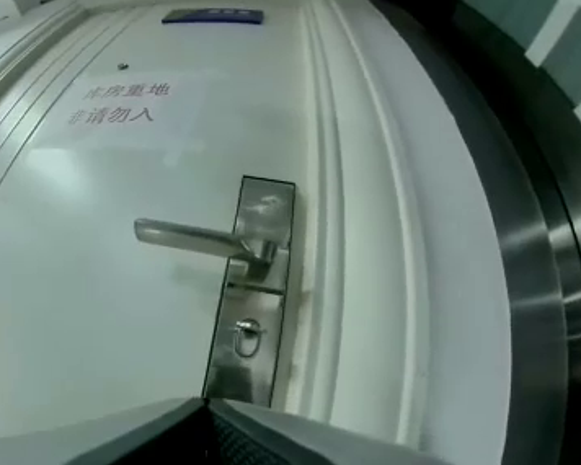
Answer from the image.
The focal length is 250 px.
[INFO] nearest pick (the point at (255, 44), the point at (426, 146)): the point at (426, 146)
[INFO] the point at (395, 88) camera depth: 48.0 centimeters
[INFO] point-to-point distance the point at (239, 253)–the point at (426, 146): 34.8 centimeters
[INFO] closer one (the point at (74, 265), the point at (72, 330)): the point at (72, 330)
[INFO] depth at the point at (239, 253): 21.7 centimeters
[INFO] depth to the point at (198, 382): 20.5 centimeters
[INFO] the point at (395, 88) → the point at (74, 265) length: 62.8 centimeters
